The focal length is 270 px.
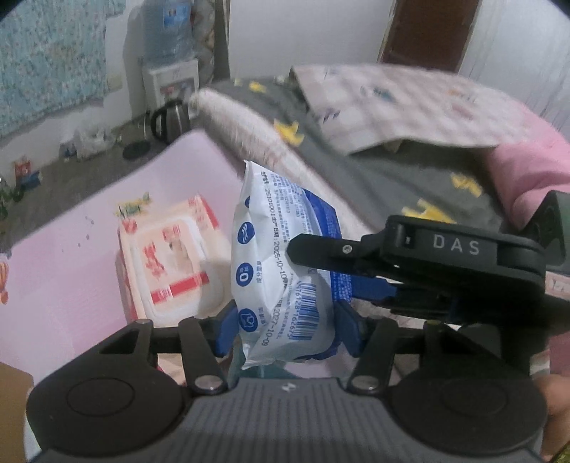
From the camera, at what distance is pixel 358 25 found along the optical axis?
159.3cm

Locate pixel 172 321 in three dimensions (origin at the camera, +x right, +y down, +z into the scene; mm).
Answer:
(-99, 68, 208)

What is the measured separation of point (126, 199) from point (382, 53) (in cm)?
264.7

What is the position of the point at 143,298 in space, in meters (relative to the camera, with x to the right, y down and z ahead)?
(-0.131, 0.051, 0.214)

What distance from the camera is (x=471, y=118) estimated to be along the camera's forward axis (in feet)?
1.434

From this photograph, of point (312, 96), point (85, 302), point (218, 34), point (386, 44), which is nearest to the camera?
point (85, 302)

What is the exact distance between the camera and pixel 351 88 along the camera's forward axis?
1.437 feet

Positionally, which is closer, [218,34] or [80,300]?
[80,300]

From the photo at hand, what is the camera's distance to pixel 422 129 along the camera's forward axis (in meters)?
0.381

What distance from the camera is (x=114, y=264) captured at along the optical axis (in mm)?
283

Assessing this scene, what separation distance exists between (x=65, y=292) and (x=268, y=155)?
324mm

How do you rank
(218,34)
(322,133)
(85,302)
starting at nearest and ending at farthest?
1. (85,302)
2. (322,133)
3. (218,34)

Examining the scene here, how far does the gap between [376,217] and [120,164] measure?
1.258 m

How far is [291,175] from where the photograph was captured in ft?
0.996

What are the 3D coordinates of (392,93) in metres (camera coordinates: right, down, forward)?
(0.208, -0.297, 0.440)

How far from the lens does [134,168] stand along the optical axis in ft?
3.484

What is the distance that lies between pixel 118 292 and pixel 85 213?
0.171m

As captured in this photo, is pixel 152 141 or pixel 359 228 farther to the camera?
pixel 152 141

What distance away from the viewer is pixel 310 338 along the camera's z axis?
0.143 metres

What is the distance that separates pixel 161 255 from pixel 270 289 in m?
0.153

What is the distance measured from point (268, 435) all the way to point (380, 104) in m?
0.489

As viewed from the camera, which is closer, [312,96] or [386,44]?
[312,96]

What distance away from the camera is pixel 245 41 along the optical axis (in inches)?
50.36
